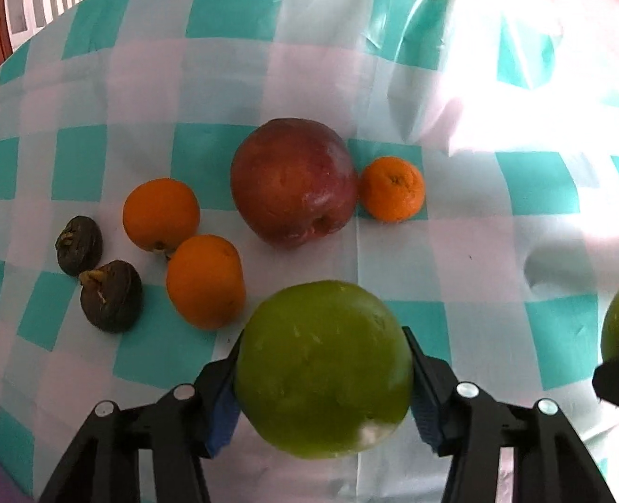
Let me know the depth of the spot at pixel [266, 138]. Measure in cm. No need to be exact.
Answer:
About 11 centimetres from the camera.
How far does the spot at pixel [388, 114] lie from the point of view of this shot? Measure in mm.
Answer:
Estimated at 154 millimetres.
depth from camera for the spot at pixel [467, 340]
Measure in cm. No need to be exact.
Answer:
The spot at pixel [467, 340] sits about 10 centimetres away.
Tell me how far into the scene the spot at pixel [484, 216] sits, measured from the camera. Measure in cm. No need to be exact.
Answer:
It's about 14 centimetres away.
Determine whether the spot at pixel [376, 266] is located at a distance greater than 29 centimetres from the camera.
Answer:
No
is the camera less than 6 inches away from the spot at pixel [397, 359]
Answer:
Yes
